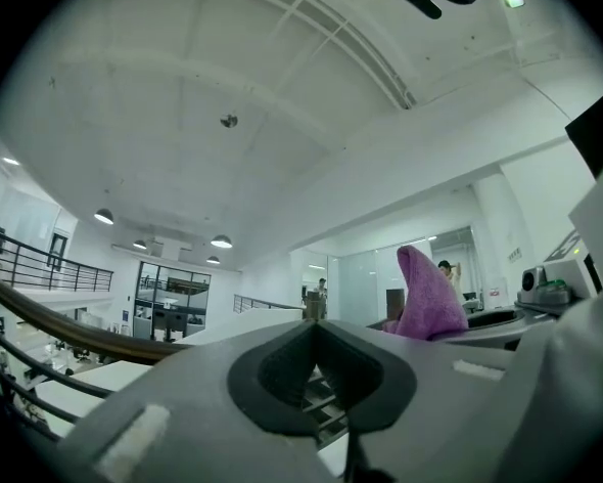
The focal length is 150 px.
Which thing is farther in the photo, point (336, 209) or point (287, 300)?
point (287, 300)

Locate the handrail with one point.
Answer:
(76, 339)

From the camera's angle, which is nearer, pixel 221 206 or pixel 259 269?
pixel 221 206

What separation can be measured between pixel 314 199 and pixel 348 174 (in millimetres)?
776

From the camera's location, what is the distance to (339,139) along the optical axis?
2187mm

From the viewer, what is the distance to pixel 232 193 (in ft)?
12.322

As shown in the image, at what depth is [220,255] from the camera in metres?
6.486

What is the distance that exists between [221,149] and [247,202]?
1.624m

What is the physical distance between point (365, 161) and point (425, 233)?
6.600 feet

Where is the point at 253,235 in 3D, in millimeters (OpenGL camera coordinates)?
(-1671, 201, -5339)

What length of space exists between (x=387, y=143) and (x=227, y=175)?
10.452 ft

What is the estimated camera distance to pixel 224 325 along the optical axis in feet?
5.419

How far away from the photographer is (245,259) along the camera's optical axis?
579.9 cm

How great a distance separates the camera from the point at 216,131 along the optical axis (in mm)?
2221

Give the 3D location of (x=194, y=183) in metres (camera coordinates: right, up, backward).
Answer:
(-2.675, 1.439, -3.356)

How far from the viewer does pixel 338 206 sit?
210.9cm

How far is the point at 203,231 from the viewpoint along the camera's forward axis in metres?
5.590

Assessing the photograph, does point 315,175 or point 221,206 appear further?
point 221,206

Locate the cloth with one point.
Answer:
(429,293)
